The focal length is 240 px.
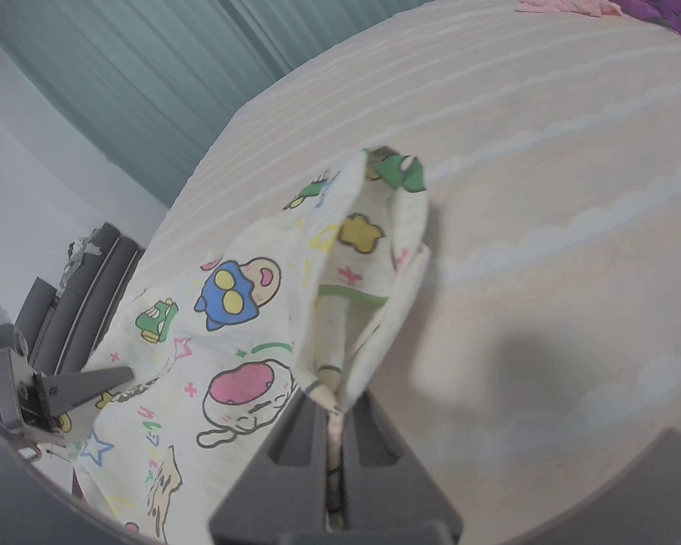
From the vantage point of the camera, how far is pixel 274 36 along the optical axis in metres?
0.921

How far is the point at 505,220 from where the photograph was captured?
112mm

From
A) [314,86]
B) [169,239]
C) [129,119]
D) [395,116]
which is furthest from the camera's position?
[129,119]

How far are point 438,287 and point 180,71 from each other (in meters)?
1.842

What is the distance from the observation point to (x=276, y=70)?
109.4cm

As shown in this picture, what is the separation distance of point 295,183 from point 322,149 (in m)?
0.053

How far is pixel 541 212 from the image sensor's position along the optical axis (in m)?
0.103

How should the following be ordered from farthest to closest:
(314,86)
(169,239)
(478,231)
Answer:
(314,86)
(169,239)
(478,231)

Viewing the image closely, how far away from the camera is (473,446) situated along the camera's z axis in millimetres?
76

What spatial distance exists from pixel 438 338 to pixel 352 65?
0.567m

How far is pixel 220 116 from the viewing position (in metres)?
1.322

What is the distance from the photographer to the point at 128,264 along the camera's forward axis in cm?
147.8

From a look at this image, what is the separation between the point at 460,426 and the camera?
0.082m

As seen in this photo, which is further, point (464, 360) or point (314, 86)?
point (314, 86)

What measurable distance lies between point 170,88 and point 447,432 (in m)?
1.960

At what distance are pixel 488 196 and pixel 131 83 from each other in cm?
206.4

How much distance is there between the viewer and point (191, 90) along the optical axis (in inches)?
44.52

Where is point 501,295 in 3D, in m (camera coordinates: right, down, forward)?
(0.072, 0.011, 0.098)

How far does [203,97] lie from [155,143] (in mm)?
583

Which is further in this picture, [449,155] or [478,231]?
[449,155]

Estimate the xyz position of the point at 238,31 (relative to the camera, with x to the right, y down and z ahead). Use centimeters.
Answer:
(-54.9, -131.3, 88.0)

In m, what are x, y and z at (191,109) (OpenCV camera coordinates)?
(-1.004, -1.081, 1.238)

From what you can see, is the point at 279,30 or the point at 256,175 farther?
the point at 279,30
